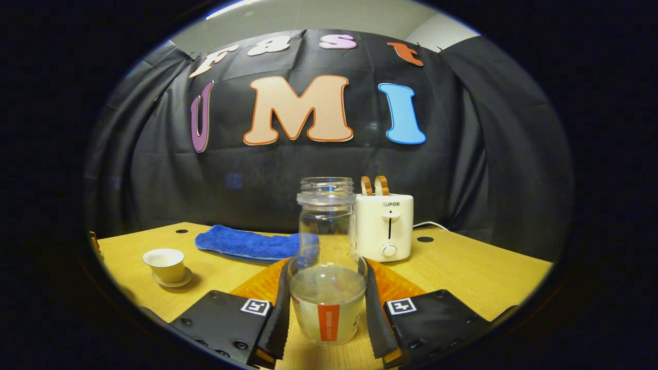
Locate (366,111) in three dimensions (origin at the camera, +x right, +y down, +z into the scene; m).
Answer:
(0.135, -0.331, 0.543)

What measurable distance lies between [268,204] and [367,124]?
0.492 m

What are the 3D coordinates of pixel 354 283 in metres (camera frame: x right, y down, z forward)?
(0.017, 0.075, 0.098)

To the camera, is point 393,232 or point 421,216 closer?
point 393,232

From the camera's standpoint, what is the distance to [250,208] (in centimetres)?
56.4

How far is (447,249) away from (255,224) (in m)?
0.668

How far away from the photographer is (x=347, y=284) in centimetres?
9.6

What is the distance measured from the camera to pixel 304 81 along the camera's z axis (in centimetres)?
52.3

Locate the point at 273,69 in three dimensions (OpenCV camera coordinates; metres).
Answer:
(-0.250, -0.604, 0.511)

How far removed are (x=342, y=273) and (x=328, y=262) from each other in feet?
0.043

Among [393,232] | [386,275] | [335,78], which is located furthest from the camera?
[335,78]

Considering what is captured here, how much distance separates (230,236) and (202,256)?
0.402 feet

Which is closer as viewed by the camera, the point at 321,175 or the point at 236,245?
the point at 236,245

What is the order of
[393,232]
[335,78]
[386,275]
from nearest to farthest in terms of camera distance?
[386,275] < [393,232] < [335,78]

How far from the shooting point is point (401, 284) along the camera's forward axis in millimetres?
88

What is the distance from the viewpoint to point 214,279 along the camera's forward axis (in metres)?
0.220

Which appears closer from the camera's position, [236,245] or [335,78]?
[236,245]

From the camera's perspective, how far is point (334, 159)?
0.551 metres

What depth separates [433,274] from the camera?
0.252 m

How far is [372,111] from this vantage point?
544mm

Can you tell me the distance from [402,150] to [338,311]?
0.600 m

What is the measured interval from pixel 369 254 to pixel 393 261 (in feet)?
0.237

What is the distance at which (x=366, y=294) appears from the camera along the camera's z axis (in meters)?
0.088
